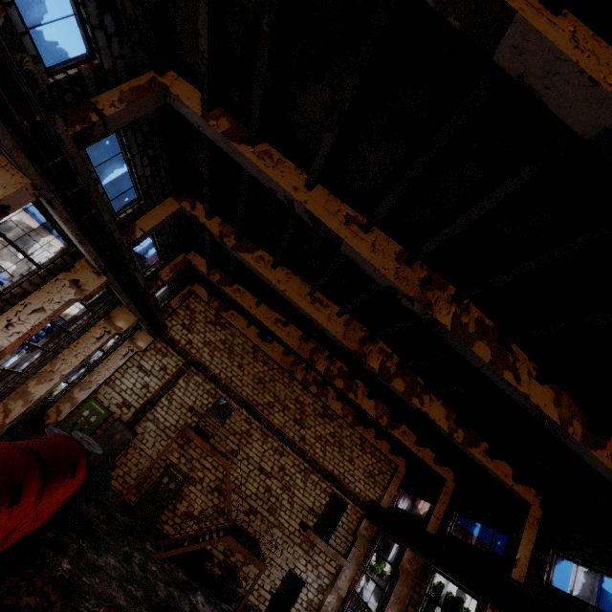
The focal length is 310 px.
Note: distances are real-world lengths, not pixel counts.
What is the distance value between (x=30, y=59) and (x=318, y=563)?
869 inches

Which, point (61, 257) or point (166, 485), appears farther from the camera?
point (166, 485)

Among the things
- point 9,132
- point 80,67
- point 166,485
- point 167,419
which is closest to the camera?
point 9,132

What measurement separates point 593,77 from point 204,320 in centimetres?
1884

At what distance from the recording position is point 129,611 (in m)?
9.06

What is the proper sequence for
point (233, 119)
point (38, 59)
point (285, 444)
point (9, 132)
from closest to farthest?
point (9, 132) → point (38, 59) → point (233, 119) → point (285, 444)

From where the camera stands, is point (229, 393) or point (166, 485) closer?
point (166, 485)

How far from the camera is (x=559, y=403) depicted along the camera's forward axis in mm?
7457

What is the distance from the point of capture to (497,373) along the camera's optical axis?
7.27m

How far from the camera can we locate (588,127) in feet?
11.1

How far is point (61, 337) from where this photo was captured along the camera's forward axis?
1219cm

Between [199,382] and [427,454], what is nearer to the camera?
[427,454]

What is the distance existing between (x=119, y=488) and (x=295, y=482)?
360 inches

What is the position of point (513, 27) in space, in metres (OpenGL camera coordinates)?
(2.17, 2.91, -3.19)

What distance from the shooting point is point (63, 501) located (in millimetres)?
9547

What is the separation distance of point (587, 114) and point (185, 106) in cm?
751

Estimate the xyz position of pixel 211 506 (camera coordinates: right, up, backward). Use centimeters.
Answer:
(-500, -1063, -1623)

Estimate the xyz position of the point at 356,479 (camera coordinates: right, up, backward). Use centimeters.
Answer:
(307, -1063, -1873)

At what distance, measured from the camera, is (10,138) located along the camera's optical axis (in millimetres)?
4867

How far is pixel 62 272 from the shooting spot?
936 cm

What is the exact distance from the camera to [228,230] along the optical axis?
1140 centimetres

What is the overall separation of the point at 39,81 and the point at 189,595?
16633 millimetres

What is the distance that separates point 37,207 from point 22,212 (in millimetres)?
21314
